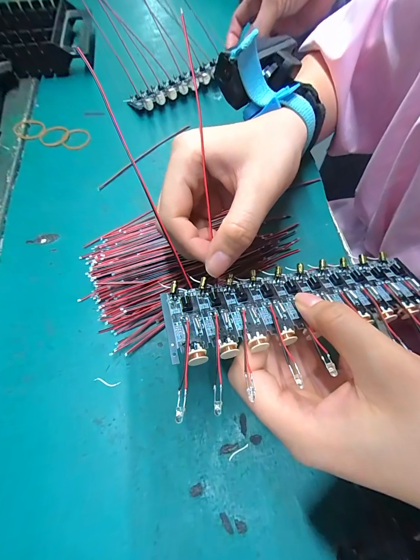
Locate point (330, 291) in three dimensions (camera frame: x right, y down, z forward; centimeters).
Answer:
(7.4, 0.7, 15.6)

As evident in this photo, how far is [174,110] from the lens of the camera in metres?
0.310

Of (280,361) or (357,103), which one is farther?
(357,103)

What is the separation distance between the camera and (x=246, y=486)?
0.148 metres

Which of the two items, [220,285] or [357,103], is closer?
[220,285]

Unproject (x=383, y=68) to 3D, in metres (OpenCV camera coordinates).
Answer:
(0.145, -0.177, 0.214)

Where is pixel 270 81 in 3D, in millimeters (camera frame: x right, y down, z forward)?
(42, -137, 176)

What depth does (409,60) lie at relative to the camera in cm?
19.3

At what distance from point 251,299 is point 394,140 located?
19.4 centimetres

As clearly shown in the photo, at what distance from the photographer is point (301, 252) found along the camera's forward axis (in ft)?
0.725

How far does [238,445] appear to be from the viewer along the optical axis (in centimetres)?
15.8

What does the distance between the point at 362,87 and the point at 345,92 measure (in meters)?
0.013

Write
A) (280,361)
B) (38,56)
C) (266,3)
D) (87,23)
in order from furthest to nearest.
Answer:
(87,23), (38,56), (266,3), (280,361)

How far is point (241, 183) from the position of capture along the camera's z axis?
5.45 inches

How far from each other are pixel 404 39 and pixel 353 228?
0.665 feet

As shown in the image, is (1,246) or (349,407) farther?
(1,246)

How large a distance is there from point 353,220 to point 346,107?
152 mm

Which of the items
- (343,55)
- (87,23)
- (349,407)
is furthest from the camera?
(87,23)

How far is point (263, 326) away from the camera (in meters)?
0.135

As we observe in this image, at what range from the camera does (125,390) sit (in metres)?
0.172

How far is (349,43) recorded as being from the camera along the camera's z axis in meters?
0.206

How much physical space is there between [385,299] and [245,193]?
0.350ft
